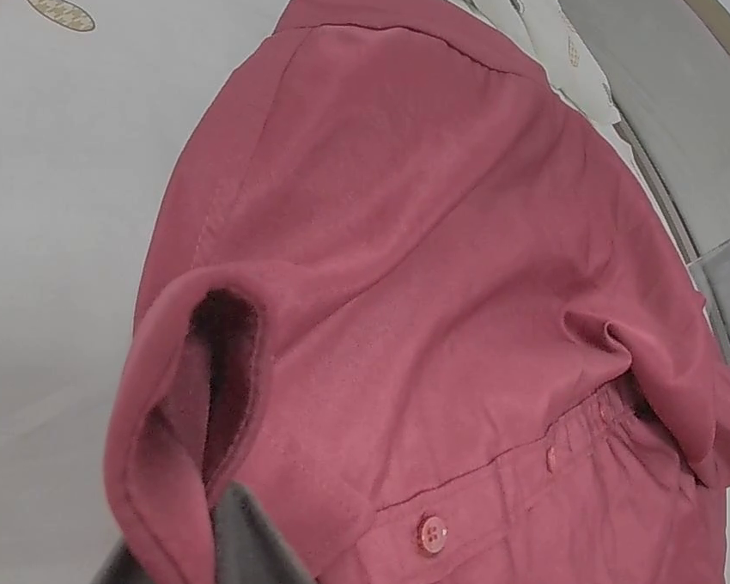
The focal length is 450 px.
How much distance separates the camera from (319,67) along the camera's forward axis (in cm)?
14.3

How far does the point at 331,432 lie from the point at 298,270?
0.149 feet

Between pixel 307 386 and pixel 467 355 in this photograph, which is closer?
pixel 307 386

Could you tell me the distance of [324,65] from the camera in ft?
0.474

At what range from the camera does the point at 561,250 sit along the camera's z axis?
0.783ft

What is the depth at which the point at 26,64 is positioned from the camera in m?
0.099

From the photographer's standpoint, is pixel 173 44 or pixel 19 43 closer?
pixel 19 43

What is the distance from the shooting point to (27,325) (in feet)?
0.265

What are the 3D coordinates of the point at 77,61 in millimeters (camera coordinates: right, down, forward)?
(-92, -80, 115)

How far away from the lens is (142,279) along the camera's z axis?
10.6 cm

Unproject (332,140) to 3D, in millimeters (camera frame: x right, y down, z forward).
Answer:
(-8, -48, 138)

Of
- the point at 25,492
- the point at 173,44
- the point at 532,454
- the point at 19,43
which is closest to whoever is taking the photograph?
the point at 25,492

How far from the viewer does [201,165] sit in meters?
0.114

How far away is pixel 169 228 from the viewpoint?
0.352ft

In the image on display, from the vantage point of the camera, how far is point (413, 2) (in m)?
0.201

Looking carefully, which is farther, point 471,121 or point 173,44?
point 471,121

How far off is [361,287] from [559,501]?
0.142m

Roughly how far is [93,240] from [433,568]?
0.144 m

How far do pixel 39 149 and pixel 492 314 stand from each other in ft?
0.600

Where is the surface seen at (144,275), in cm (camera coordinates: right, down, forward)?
(-5.7, -0.4, 10.6)

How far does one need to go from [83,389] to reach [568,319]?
0.761ft

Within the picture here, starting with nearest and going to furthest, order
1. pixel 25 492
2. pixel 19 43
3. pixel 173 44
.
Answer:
pixel 25 492 < pixel 19 43 < pixel 173 44

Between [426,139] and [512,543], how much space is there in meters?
0.156
